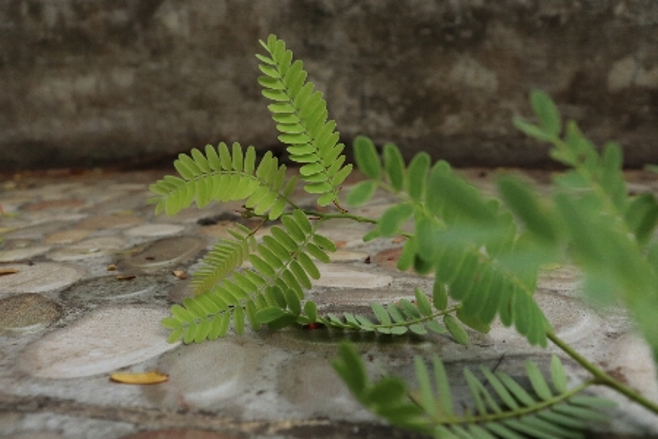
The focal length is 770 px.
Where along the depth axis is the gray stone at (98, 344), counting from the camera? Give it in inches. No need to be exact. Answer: roughly 16 inches
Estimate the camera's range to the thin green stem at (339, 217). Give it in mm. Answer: roughly 351 millimeters
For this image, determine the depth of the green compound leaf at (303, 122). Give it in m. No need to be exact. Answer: roughly 0.35 meters
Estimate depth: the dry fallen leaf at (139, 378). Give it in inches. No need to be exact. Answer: roughly 14 inches
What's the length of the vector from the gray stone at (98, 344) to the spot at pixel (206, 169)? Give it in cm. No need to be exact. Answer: roughly 12 centimeters
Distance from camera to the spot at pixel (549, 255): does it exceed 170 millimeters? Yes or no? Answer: yes
